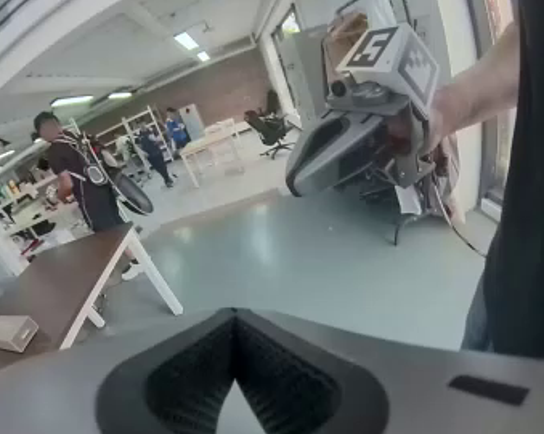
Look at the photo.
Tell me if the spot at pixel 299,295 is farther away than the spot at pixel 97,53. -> no
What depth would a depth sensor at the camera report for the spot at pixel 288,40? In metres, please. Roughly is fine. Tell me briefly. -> 2.3 m or so.
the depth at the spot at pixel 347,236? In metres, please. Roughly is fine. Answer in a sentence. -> Its depth is about 1.8 m.
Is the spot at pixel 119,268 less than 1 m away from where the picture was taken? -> no
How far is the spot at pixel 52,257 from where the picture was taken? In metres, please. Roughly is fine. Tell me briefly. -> 1.1 m from the camera.
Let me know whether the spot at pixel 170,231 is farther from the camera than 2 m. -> yes
